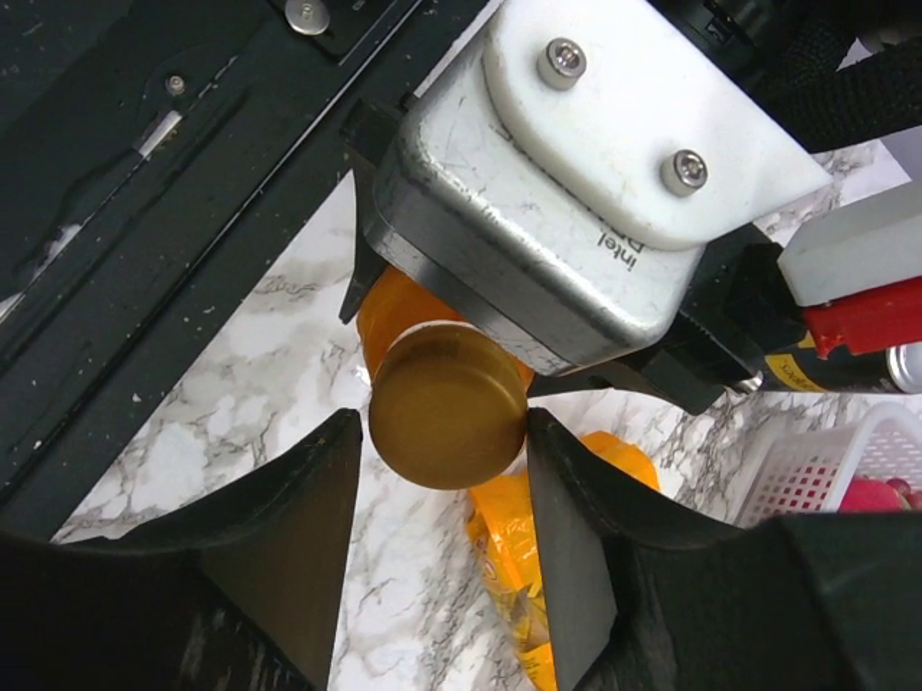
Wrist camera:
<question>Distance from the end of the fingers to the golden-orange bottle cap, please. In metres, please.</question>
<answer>0.014 m</answer>
